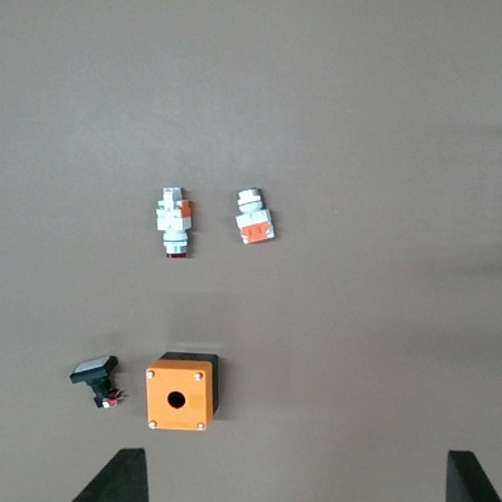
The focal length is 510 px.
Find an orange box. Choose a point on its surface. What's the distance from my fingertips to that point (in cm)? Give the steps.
Where the fingertips would meet: at (296, 479), depth ≈ 16.4 cm
Orange box: at (183, 392), depth ≈ 60.8 cm
Ahead = object depth - fingertip depth = 60.8 - 16.4 = 44.4 cm
Right of the fingertips ≈ -16.3 cm
Down from the fingertips ≈ 6.4 cm
Total distance = sqrt(ahead^2 + right^2 + down^2) = sqrt(44.4^2 + (-16.3)^2 + 6.4^2) = 47.7 cm
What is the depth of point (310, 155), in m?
0.613
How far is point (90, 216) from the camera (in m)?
0.633
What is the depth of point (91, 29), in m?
0.592
